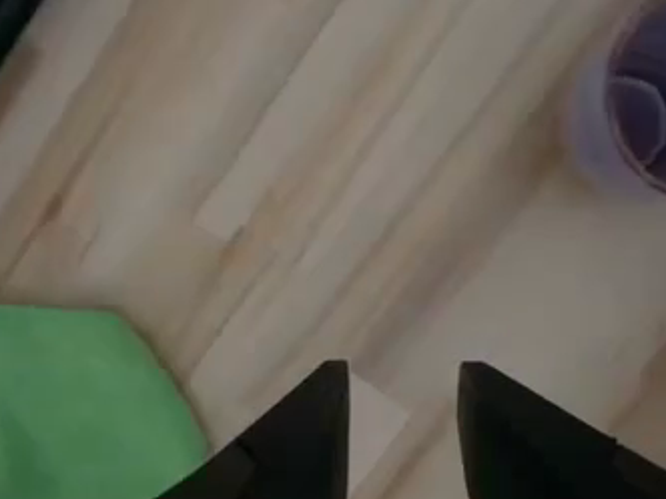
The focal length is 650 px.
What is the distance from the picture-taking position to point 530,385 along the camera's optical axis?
0.355 m

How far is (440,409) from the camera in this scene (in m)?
0.357

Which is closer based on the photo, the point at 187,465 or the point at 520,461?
the point at 520,461

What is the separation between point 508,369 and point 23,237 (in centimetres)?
27.8

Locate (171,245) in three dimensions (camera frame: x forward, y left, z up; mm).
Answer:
(361, 88, 2)

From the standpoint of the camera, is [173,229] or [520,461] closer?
[520,461]

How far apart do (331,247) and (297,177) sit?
0.042 m

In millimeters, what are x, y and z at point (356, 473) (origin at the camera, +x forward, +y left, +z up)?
(361, -13, -127)

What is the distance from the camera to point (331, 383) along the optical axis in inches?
3.76

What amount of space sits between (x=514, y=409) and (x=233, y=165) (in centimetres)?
29.3

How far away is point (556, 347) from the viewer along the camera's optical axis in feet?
1.158

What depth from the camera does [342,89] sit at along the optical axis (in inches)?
13.93

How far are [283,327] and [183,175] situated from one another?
0.326 ft

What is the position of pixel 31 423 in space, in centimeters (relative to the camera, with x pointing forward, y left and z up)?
(36.1, 16.8, -9.7)

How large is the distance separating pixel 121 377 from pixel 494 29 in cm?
27.3

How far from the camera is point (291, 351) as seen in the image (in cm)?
36.0

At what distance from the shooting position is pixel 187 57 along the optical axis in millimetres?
357

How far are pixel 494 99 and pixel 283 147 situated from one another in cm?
11.6

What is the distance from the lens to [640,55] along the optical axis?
0.320 metres

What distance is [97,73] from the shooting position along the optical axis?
35.9 cm

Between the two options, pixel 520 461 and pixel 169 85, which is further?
pixel 169 85
